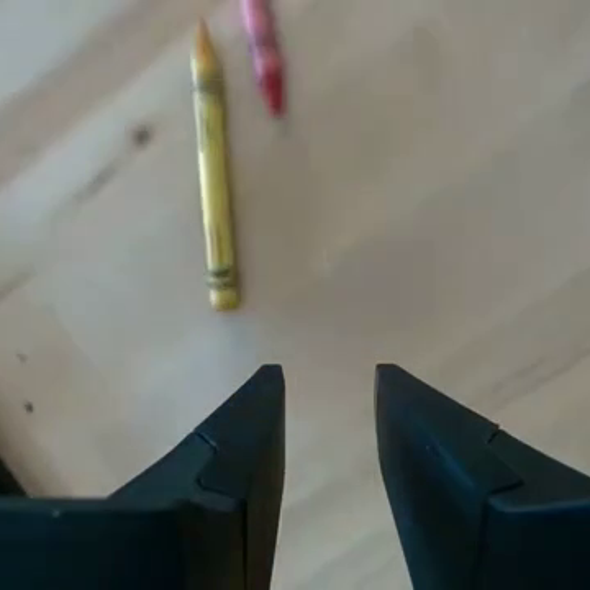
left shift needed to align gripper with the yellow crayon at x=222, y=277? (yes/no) yes
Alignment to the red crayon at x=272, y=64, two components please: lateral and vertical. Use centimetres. left: 1.4 centimeters and up: 6.8 centimeters
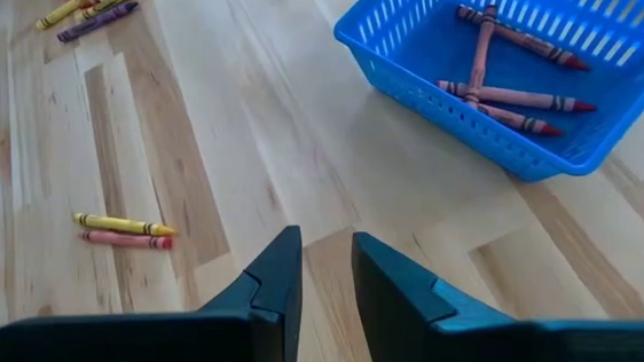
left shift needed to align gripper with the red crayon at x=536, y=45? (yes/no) no
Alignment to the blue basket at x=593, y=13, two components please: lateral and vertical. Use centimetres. right: 15.6 centimeters and up: 7.2 centimeters
